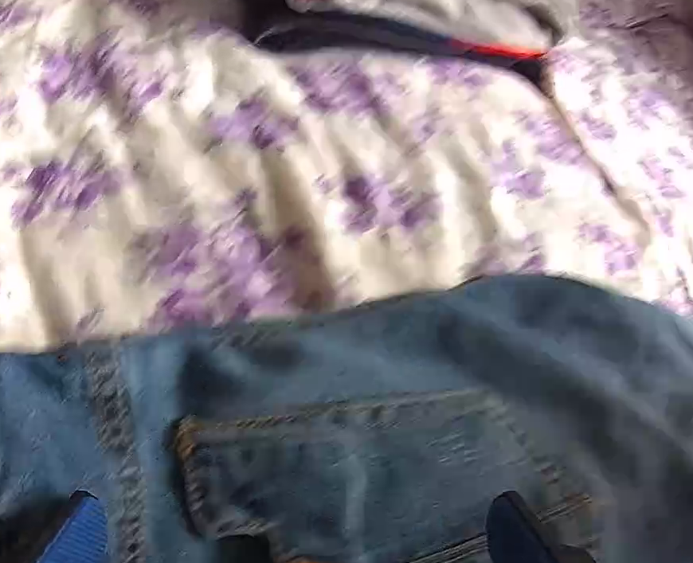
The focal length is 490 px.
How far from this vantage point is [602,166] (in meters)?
0.353

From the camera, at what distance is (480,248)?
241 mm

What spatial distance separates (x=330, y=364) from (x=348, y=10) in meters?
0.249

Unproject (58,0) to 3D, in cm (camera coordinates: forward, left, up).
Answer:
(26.6, 19.5, 21.6)

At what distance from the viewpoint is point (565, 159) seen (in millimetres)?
331

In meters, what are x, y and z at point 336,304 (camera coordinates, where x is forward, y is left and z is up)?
(0.194, 0.004, -0.009)

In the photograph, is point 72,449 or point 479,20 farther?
point 479,20

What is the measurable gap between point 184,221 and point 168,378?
90mm

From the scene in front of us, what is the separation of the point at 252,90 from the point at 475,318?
0.595 ft

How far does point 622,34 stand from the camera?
0.650 meters

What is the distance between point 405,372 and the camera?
0.155 meters

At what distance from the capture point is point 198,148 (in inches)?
8.95

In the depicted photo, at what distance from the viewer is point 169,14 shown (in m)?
0.289

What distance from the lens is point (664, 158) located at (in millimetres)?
427

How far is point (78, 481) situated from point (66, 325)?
0.075 meters

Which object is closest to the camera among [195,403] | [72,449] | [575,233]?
[72,449]

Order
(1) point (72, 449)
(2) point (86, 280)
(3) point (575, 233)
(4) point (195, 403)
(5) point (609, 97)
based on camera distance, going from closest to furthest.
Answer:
1. (1) point (72, 449)
2. (4) point (195, 403)
3. (2) point (86, 280)
4. (3) point (575, 233)
5. (5) point (609, 97)

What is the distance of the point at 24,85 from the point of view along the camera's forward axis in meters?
0.214

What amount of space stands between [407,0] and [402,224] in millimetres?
168

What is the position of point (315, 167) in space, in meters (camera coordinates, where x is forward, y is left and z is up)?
(0.241, 0.015, 0.057)

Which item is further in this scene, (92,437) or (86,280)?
(86,280)

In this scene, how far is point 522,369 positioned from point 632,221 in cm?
23.4
